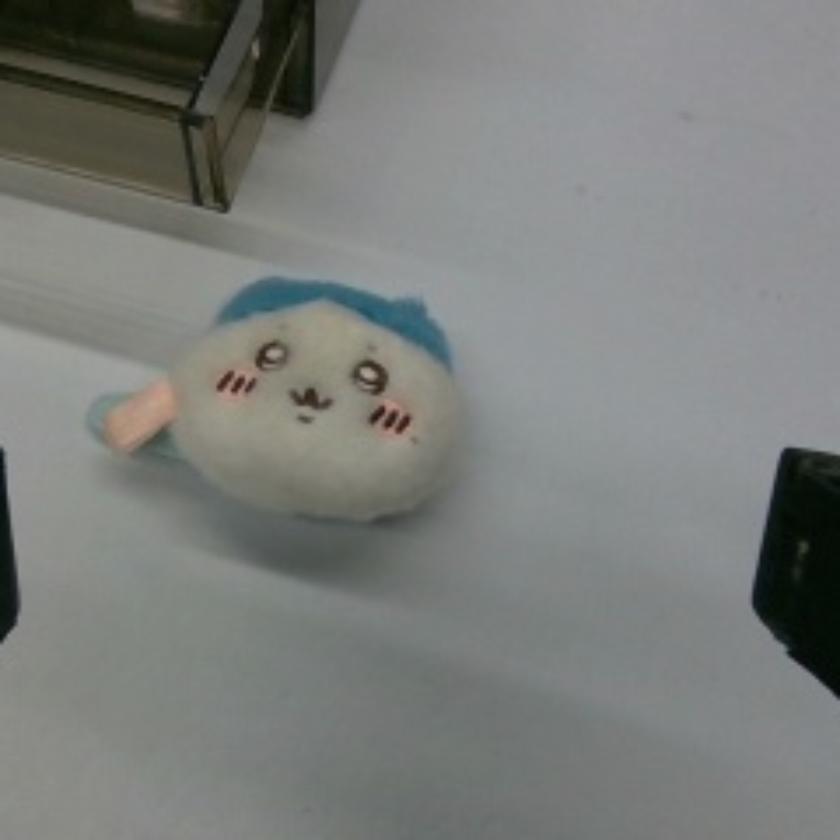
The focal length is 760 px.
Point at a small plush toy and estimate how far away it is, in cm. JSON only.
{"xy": [302, 407], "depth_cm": 15.2}
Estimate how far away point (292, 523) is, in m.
0.176
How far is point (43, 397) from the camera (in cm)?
18.8
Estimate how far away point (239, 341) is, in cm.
16.0
